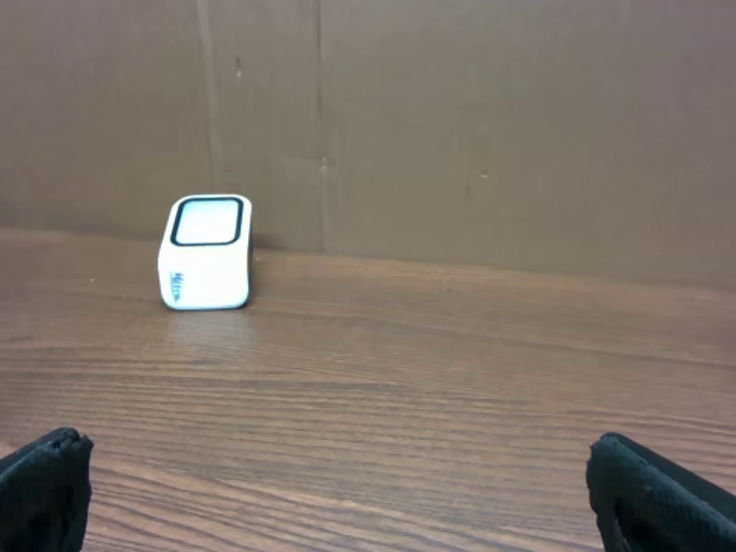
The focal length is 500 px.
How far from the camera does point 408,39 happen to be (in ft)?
1.732

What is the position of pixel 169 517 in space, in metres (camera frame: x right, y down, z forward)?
(-0.118, 0.143, 0.290)

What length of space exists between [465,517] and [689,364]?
277 mm

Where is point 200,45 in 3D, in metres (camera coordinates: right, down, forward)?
(-0.198, -0.271, 0.574)

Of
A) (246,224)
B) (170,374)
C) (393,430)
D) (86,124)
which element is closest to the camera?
(393,430)

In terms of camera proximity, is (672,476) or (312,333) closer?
(672,476)

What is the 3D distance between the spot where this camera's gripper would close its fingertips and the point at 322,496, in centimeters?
23.8

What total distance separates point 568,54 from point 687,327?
29.9cm

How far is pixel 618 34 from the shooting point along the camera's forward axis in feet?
1.608

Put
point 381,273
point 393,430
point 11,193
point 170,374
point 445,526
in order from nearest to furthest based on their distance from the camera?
point 445,526 → point 393,430 → point 170,374 → point 381,273 → point 11,193

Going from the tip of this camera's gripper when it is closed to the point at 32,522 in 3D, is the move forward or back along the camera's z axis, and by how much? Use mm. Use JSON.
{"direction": "back", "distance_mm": 17}

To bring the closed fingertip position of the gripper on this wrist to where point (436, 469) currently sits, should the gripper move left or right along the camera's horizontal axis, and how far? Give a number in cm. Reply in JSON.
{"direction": "right", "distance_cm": 4.8}

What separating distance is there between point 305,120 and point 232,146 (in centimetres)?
10.5

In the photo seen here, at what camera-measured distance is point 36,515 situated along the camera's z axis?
77 millimetres

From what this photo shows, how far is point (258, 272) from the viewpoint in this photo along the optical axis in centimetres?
59.9

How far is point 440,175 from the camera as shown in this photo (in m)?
0.581

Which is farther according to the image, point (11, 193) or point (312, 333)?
point (11, 193)

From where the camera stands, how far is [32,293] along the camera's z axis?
0.537m

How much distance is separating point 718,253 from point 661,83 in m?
0.200

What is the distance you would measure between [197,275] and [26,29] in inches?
16.67

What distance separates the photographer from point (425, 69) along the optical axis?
537mm

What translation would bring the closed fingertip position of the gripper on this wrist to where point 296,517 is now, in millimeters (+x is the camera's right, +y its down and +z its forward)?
(-39, 109, 199)

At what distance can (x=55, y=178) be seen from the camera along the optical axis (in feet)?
2.281

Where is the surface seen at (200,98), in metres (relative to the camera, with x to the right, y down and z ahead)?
(-0.207, -0.218, 0.601)

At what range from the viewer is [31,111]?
2.156 ft

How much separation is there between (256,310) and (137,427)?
0.603 ft
